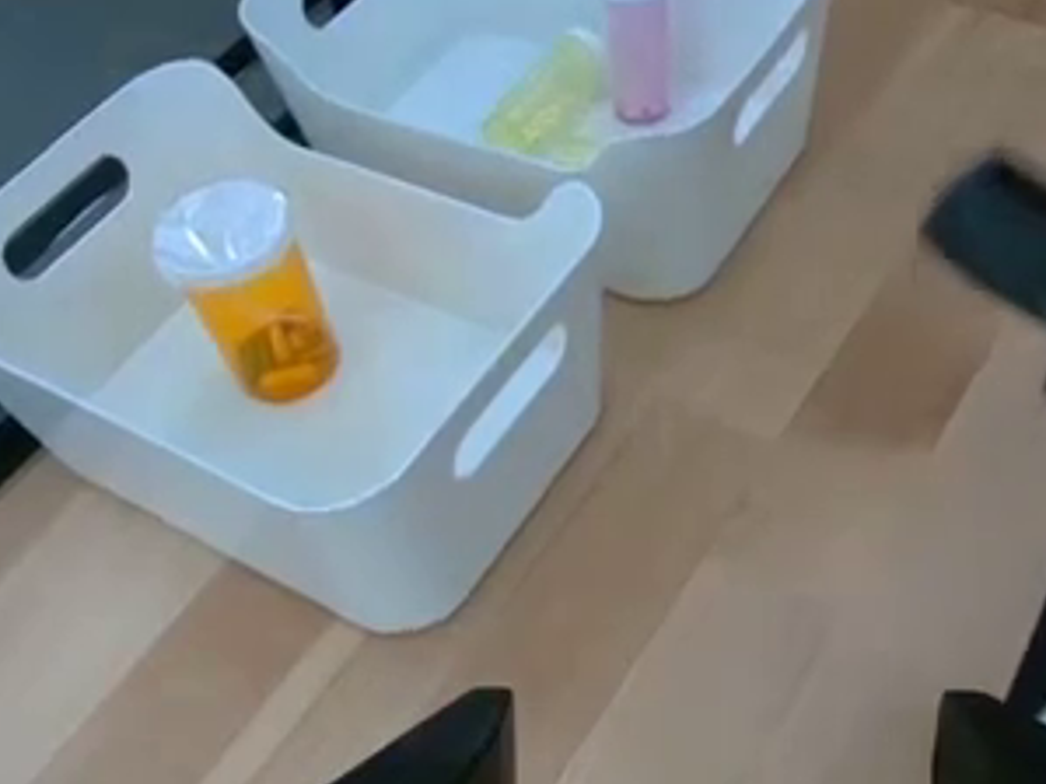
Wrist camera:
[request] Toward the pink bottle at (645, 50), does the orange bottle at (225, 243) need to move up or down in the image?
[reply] up
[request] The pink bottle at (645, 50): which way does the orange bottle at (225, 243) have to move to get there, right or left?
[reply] right
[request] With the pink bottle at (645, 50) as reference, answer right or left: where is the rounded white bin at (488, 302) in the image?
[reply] left
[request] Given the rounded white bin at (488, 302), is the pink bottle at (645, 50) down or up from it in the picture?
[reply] up
